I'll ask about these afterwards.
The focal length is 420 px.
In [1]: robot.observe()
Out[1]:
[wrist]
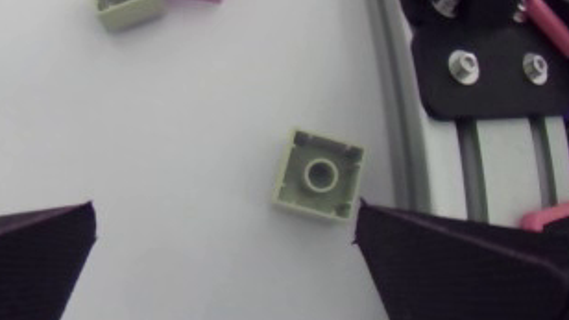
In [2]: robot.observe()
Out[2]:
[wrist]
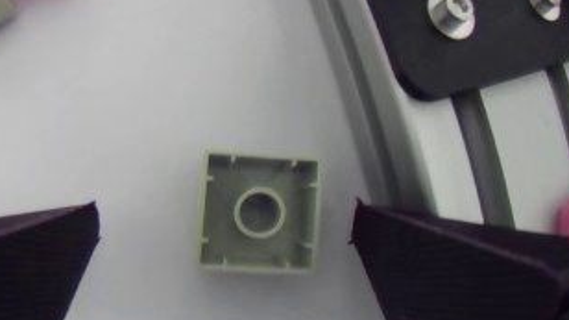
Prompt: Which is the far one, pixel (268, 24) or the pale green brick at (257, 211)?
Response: I think pixel (268, 24).

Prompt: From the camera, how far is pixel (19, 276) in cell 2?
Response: 0.065 m or so.

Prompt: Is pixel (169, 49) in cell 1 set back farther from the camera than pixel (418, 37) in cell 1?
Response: Yes.

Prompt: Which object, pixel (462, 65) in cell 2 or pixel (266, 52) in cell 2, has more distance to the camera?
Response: Pixel (266, 52) in cell 2, it's more distant.

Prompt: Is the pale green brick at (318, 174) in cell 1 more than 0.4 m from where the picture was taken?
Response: No.

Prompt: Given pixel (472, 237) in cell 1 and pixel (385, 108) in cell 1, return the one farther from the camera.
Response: I think pixel (385, 108) in cell 1.

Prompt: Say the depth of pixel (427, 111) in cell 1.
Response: That's 0.155 m.

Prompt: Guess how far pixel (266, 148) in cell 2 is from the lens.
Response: 0.133 m.

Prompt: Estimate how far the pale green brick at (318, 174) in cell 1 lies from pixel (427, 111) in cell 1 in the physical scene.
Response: It's about 0.051 m.

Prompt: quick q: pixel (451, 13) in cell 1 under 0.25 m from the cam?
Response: Yes.

